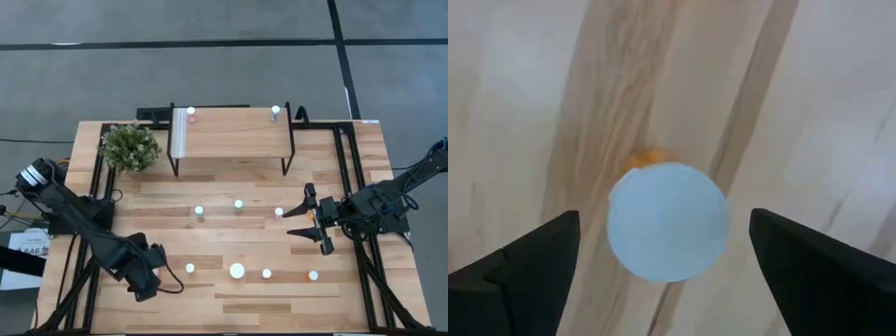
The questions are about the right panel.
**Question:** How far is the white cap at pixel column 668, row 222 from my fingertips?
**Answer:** 0.2 inches

